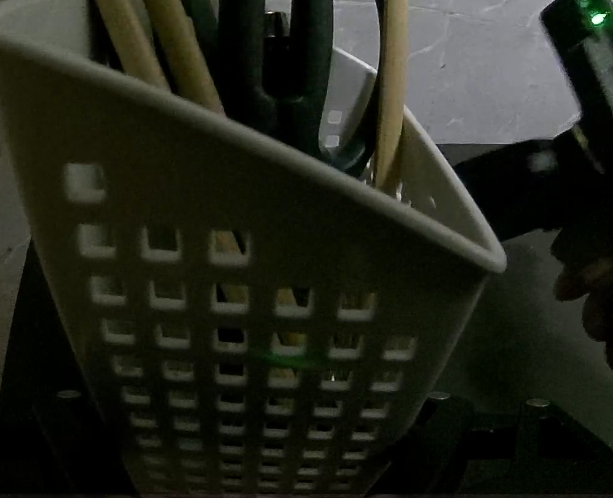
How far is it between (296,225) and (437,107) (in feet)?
1.445

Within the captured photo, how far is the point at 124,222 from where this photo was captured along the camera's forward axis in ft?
0.200

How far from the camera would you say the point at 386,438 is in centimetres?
8.9

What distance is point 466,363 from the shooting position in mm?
242

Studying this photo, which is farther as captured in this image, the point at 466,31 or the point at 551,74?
the point at 551,74

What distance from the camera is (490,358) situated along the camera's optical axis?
0.246 m

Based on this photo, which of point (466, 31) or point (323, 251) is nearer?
point (323, 251)

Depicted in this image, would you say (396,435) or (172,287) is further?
(396,435)

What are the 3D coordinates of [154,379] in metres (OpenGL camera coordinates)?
(-0.028, -0.024, -0.079)

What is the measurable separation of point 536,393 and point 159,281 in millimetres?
234

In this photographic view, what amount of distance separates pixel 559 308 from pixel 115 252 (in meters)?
0.308

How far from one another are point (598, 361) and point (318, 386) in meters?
0.259

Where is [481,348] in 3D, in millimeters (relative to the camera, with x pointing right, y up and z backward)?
(103, -57, -251)

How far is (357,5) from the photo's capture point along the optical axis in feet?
1.186

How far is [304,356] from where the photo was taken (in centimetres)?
7.6

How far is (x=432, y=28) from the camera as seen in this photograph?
1.299 feet

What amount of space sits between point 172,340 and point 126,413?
25 mm

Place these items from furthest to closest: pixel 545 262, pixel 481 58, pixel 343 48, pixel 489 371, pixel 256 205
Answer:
1. pixel 481 58
2. pixel 343 48
3. pixel 545 262
4. pixel 489 371
5. pixel 256 205

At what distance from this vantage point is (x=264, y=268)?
0.214 ft

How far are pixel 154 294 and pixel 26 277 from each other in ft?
0.781

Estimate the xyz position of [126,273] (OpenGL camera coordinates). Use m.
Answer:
(-0.027, -0.004, -0.066)

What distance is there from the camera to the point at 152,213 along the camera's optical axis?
6.0cm

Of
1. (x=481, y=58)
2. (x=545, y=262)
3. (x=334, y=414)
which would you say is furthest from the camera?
(x=481, y=58)
